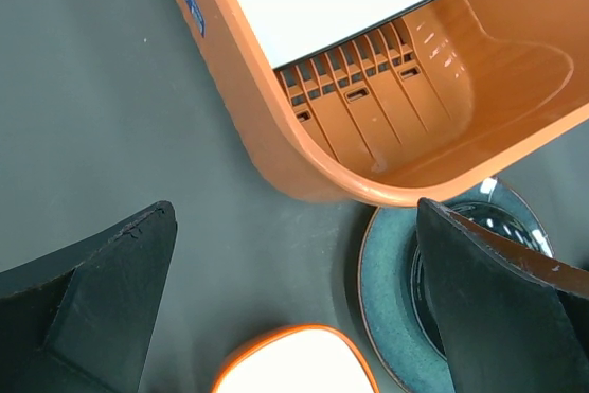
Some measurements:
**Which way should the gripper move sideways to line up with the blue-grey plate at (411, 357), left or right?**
right

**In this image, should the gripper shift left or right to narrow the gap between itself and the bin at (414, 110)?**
right

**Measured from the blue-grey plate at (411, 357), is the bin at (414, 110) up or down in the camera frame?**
up

